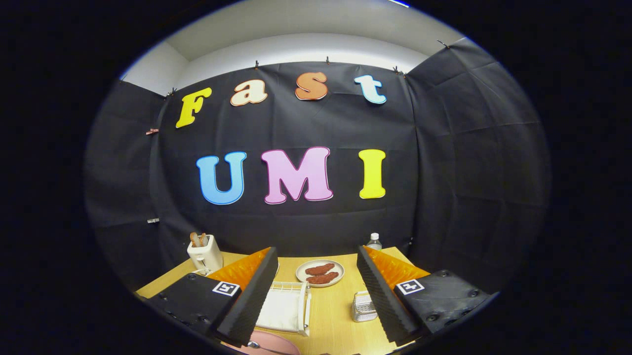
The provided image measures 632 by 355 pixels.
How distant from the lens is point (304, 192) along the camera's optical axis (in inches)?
31.15

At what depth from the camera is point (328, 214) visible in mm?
806

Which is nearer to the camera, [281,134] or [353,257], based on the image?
[353,257]

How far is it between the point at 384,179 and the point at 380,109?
19.51 inches

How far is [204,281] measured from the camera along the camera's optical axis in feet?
0.180

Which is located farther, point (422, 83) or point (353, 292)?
point (422, 83)

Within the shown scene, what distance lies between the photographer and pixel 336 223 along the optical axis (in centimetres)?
81.2

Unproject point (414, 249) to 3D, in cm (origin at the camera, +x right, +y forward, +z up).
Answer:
(65.0, 89.7, -51.9)

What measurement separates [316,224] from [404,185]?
1.845ft

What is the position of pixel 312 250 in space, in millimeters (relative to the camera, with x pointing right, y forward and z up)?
(-42, 799, -407)

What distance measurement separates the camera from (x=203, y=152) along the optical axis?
717 millimetres

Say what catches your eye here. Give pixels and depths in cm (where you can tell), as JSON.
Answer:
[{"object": "white dish rack", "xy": [285, 308]}, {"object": "water bottle", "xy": [374, 241]}, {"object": "spoon", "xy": [256, 346]}, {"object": "small metal basket", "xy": [364, 306]}, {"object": "wooden table", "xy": [335, 315]}, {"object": "toaster", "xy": [205, 253], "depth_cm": 45.6}]

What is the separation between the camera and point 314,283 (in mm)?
494

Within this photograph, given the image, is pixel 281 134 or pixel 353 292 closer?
pixel 353 292

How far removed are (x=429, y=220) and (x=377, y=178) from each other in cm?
45.8

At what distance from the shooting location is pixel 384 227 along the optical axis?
2.794 feet

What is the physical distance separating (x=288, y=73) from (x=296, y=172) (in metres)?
0.726

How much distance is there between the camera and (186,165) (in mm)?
702
